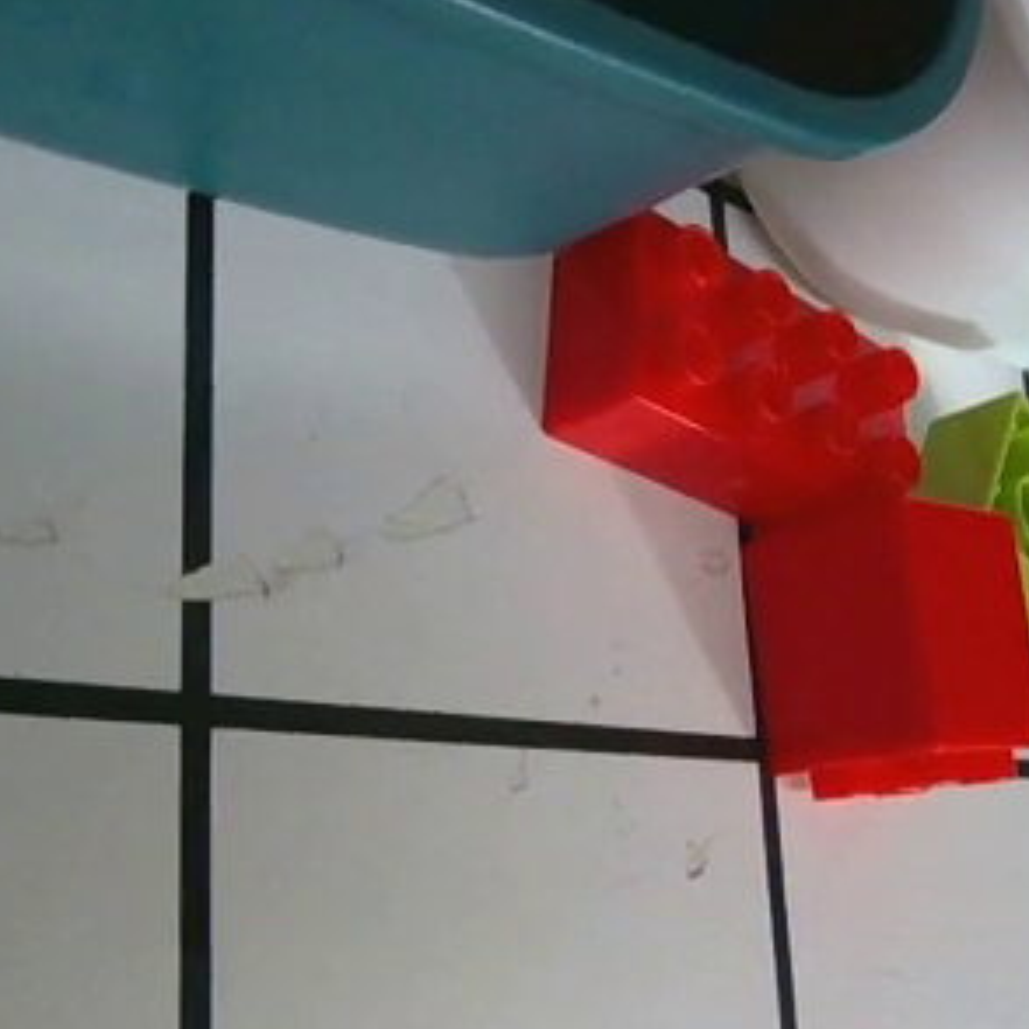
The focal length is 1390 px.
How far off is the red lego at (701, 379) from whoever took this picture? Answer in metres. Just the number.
0.193

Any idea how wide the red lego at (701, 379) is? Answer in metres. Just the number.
0.035

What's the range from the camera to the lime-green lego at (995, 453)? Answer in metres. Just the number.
0.244

